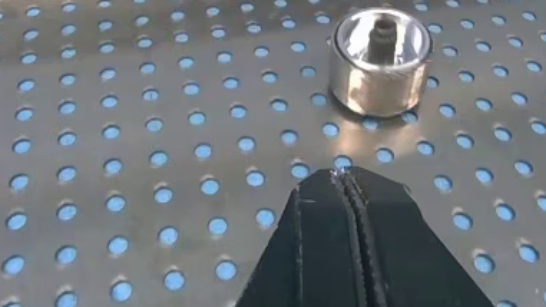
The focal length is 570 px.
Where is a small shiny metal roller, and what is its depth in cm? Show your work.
Pixel: (380, 46)
Opposite edges: (377, 115), (383, 7)
Apparent size = √((383 − 377)² + (115 − 7)²) = 108 px
Actual size ≈ 4.0 cm
Distance from the camera = focal length × actual size / apparent size = 570 × 4.0 / 108 = 21.1 cm
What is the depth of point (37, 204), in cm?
19.2
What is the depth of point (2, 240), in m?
0.18
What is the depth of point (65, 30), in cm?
25.1
